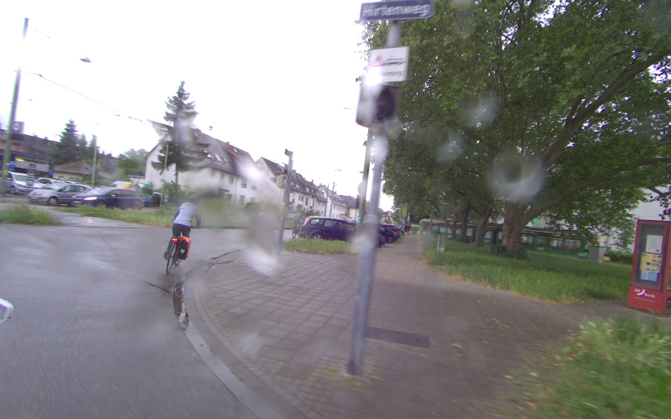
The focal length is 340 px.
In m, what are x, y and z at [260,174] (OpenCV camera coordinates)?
(-15.25, -8.60, 68.45)

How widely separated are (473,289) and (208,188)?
4789 centimetres

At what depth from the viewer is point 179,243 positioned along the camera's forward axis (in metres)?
6.86

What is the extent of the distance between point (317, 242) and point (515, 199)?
9.57 meters

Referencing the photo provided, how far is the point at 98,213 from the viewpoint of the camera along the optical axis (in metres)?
18.4

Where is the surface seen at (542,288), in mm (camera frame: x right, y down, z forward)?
(5295, 1734, 8871)

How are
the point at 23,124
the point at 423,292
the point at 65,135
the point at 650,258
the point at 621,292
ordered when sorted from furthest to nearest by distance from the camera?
the point at 65,135 → the point at 23,124 → the point at 621,292 → the point at 650,258 → the point at 423,292

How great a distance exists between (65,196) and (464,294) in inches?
1029

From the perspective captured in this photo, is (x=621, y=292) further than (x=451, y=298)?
Yes

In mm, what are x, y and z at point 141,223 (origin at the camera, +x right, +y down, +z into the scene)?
(-9379, 196, 16500)

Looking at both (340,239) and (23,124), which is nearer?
(340,239)

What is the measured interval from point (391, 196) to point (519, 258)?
3288 cm

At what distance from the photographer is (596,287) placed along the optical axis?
35.4 ft

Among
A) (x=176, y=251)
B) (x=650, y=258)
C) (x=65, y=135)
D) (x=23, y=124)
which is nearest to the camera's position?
(x=176, y=251)

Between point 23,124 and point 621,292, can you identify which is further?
point 23,124

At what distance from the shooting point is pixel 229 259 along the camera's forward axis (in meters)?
10.4

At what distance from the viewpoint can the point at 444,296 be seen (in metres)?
7.83

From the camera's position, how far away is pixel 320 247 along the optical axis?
14.5 meters

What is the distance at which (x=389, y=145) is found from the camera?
135 inches

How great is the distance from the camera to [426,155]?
22.1 metres

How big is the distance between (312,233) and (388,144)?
1505 cm

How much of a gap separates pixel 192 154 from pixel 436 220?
3956cm

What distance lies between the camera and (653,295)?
838 cm
